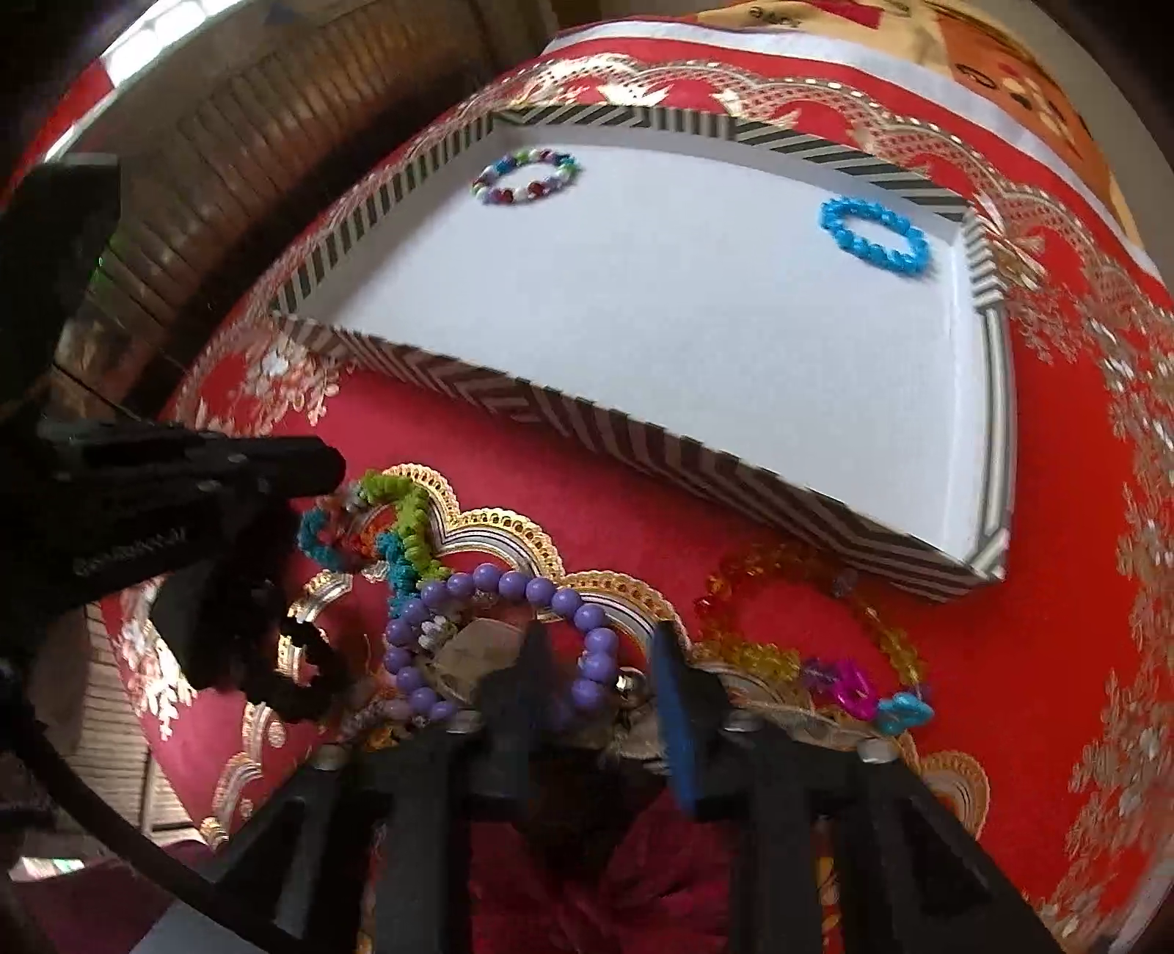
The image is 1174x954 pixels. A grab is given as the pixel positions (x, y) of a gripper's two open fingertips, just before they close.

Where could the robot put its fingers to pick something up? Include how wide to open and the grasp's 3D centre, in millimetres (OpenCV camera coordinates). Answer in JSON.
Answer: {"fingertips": [[838, 772], [908, 645]], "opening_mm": 45, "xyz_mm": [86, 57, 108]}

